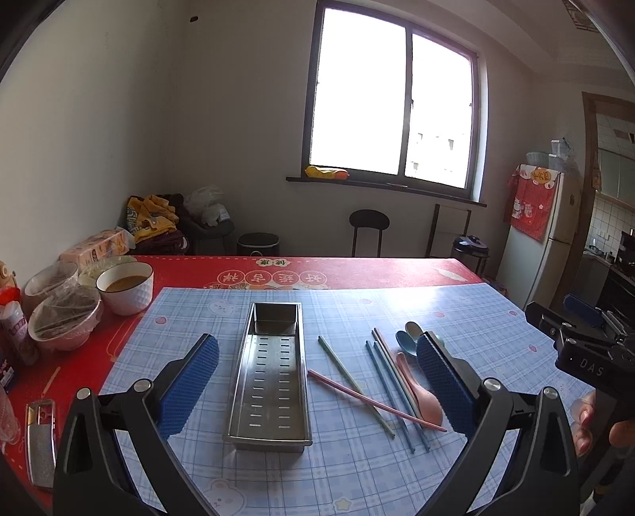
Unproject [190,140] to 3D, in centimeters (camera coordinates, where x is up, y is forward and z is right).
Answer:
(71.1, 114.2, -71.6)

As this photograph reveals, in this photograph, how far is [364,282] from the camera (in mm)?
646

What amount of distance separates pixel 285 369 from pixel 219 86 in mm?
1461

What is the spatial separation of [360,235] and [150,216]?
3.873 feet

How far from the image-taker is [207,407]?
265 millimetres

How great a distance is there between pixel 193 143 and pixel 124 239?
30.66 inches

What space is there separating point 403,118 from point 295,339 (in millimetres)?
1639

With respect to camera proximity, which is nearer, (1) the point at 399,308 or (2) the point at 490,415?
(2) the point at 490,415

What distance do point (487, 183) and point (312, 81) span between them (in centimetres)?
150.5

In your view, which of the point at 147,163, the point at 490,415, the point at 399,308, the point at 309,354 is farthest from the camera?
the point at 147,163

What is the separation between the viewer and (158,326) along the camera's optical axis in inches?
15.68

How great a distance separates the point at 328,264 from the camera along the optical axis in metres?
0.742

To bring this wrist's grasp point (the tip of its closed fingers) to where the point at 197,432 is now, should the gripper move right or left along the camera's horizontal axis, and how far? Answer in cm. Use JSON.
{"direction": "left", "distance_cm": 14.7}

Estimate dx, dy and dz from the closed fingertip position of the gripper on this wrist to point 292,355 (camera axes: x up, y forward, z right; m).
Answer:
(-0.114, 0.250, -0.037)

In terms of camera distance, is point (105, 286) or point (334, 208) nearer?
point (105, 286)

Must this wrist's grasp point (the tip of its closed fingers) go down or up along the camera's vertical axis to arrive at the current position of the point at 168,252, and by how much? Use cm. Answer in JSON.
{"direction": "up", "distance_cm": 8.1}

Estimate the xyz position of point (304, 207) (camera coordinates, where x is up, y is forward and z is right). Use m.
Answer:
(0.330, 1.408, -0.061)

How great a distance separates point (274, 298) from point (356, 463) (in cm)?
39.0

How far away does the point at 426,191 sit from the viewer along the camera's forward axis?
148.5 centimetres

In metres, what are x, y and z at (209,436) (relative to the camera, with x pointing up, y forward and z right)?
(-0.212, 0.225, -0.131)

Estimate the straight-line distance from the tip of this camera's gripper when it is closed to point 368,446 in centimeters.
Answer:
22.6

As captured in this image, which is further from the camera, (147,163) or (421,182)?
(421,182)

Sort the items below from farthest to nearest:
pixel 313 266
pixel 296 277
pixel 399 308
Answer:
pixel 313 266
pixel 296 277
pixel 399 308

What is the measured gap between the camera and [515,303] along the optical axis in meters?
1.449

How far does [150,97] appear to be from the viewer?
82.2 cm

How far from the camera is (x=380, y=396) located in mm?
310

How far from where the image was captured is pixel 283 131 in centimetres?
122.9
